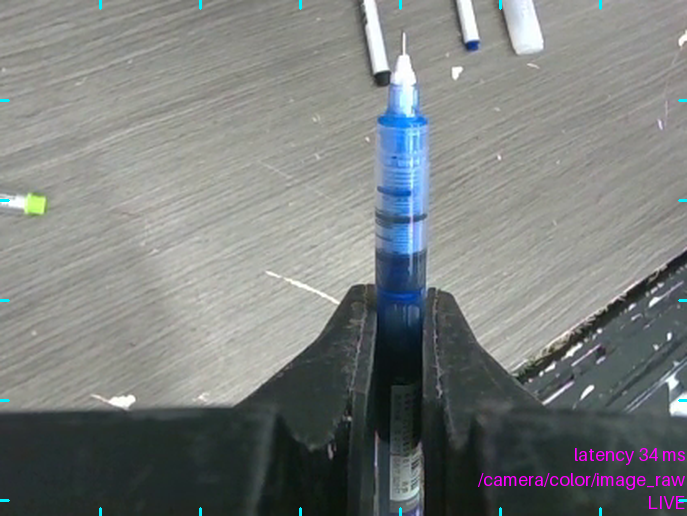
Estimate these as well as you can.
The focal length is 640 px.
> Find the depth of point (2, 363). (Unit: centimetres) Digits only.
31.2
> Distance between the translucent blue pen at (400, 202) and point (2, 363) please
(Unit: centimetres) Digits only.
26.7
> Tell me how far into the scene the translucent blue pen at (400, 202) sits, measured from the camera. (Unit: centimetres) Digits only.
11.2
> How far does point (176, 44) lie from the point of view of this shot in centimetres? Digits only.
35.3
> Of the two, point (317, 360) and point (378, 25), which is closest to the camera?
point (317, 360)
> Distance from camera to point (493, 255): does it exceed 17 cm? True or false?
true
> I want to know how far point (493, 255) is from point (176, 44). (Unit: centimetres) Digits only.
22.8
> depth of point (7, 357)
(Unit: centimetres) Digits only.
31.3
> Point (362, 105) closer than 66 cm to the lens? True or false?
true
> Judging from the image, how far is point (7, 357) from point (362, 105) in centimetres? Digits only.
23.0
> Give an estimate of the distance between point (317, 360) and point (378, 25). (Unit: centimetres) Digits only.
34.0
